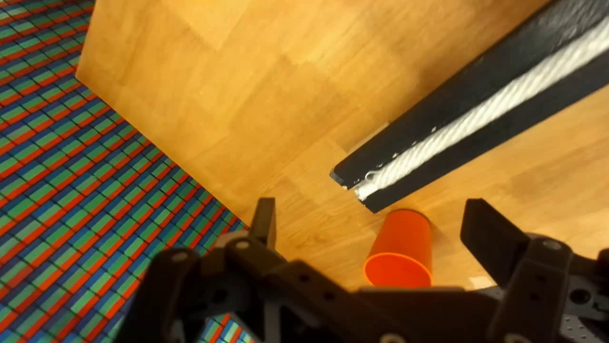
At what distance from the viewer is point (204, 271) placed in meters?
0.109

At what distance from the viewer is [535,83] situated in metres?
0.252

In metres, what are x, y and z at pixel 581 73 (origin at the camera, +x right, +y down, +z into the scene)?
(0.188, -0.068, 0.239)

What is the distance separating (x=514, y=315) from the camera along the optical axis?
0.247 feet

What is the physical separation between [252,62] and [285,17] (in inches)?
2.66

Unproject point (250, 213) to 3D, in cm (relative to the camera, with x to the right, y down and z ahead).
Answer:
(-9.1, 6.6, 57.2)

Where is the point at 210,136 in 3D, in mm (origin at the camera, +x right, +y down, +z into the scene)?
(-134, -52, 489)

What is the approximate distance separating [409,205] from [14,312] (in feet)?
1.619

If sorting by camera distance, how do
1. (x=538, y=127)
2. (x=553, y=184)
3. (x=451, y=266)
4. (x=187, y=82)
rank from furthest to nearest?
(x=451, y=266) → (x=187, y=82) → (x=553, y=184) → (x=538, y=127)

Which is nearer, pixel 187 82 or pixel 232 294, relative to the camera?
pixel 232 294

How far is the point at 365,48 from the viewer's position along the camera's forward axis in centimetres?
33.7

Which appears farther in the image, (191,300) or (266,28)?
(266,28)

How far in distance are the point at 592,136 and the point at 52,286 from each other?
24.70 inches

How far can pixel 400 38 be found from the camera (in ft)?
1.051

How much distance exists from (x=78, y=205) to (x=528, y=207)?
60.5 centimetres

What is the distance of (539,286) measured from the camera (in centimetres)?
8.8

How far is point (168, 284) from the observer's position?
94mm

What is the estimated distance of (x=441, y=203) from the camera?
1.368 ft

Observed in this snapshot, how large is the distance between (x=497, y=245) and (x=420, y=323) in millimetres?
68

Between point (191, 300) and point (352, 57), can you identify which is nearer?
point (191, 300)

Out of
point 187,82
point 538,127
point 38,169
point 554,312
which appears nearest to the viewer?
point 554,312

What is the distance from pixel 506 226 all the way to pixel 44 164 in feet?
2.063

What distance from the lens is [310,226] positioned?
1.770 feet
